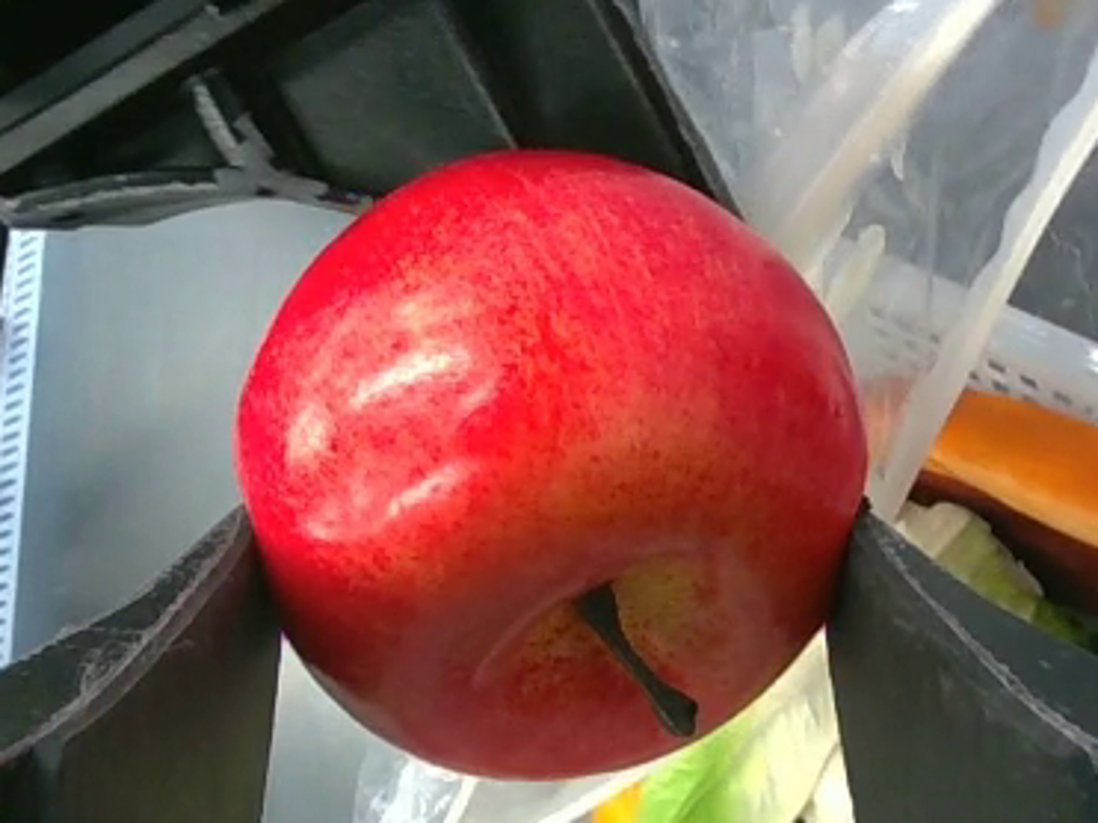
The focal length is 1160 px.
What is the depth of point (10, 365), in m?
0.775
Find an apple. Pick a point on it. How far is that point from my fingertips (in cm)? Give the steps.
Where the fingertips would meet: at (565, 543), depth ~ 14.9 cm
Apple: at (557, 460), depth ~ 12.0 cm
Forward = object depth - fingertip depth = 12.0 - 14.9 = -2.9 cm
Right of the fingertips ~ 0.0 cm
Down from the fingertips ~ -1.3 cm
Distance = sqrt(forward**2 + right**2 + down**2) = sqrt((-2.9)**2 + 0.0**2 + (-1.3)**2) = 3.2 cm
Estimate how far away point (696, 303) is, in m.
0.125
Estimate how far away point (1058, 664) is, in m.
0.093
